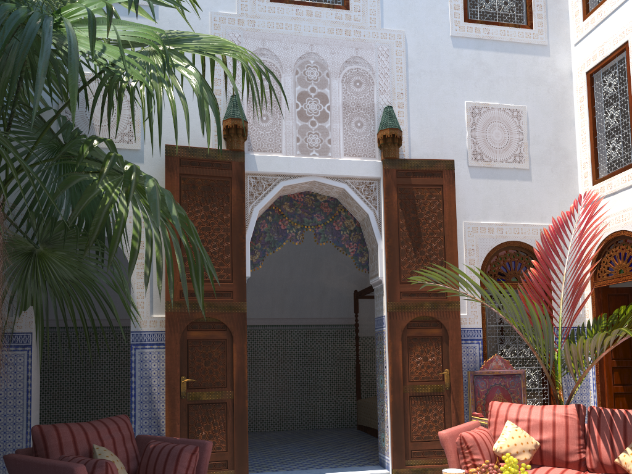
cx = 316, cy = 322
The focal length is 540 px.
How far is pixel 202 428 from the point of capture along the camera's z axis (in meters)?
3.82

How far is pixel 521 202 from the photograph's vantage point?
4.52m

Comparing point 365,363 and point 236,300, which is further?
point 365,363

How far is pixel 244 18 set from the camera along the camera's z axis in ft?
13.7

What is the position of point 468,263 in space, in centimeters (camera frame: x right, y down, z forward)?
(123, -48, 439)

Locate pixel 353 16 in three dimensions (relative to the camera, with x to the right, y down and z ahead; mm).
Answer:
(300, -2463, 4350)

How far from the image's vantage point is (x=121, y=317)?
6497 millimetres

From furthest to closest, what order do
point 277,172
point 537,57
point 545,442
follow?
point 537,57
point 277,172
point 545,442

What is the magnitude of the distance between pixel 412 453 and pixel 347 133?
2548mm

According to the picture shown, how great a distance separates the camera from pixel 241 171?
4.01 meters

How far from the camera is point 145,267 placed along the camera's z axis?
3.25 m

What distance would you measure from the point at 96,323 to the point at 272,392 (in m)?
2.26

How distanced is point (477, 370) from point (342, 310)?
9.51 ft

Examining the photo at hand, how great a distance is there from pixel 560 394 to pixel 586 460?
0.50m

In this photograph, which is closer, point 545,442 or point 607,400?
point 545,442

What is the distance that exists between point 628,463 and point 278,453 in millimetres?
3085

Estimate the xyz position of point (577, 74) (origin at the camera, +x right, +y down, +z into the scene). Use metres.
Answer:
(2.25, -2.13, 4.63)

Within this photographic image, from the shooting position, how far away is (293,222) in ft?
14.5

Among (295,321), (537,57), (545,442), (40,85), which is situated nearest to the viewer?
(40,85)

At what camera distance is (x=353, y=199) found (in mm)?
4259

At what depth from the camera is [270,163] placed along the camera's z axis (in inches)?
162

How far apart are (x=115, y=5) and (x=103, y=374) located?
3957 mm

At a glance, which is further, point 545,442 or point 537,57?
point 537,57
